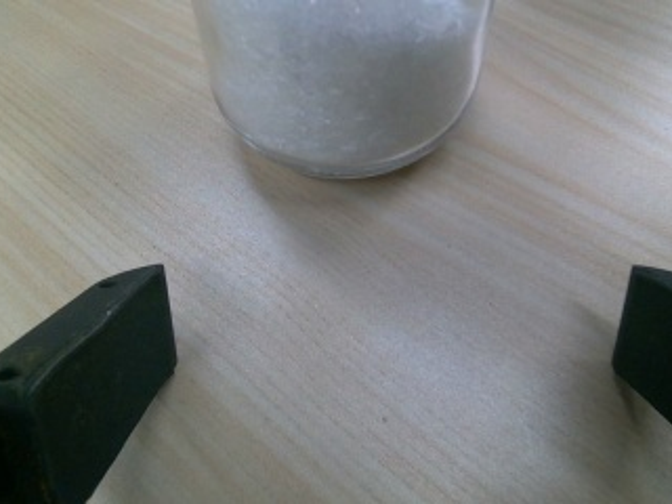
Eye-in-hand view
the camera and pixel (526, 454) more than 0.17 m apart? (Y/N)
N
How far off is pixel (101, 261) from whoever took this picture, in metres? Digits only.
0.134
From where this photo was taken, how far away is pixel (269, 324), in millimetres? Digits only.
124
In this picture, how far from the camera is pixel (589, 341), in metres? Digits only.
0.120
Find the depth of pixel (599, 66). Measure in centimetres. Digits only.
16.9
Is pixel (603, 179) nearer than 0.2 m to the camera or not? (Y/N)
Y
